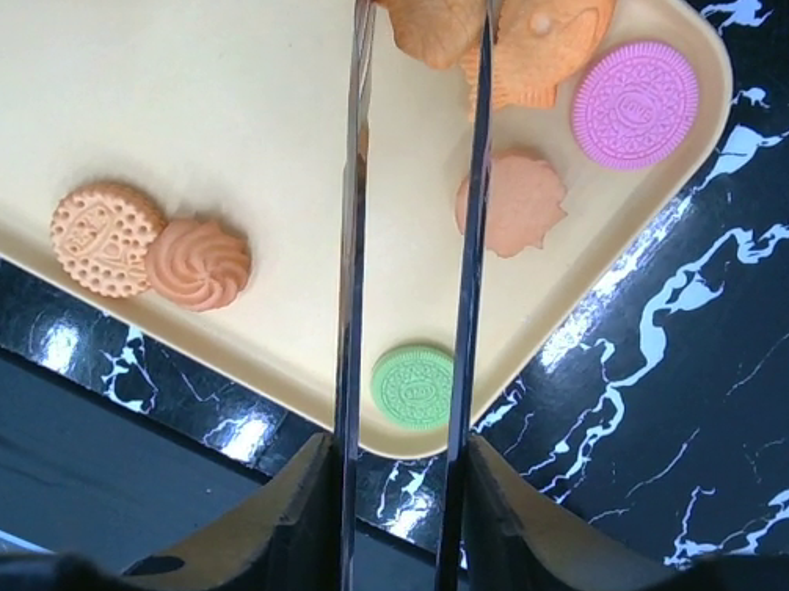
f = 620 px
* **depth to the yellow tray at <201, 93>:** 0.232 metres.
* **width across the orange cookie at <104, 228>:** 0.039 metres.
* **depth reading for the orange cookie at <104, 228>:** 0.249 metres.
